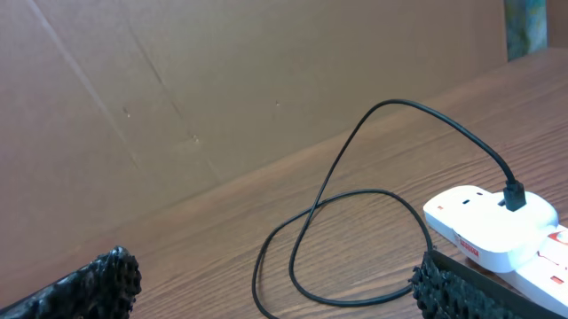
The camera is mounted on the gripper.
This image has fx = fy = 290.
Distance from the fingertips to the black plug: 22.2 cm.
